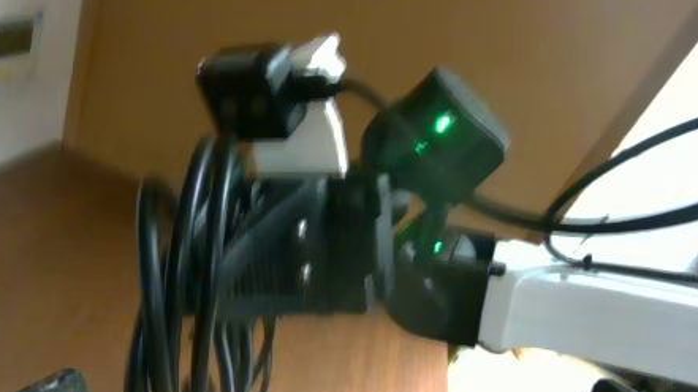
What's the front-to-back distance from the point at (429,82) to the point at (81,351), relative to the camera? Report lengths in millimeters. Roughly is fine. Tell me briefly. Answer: About 294 mm.
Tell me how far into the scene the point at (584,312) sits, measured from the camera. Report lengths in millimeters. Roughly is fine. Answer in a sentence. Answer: The depth is 303 mm.
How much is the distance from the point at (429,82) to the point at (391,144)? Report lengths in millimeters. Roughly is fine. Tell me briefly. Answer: Approximately 42 mm.
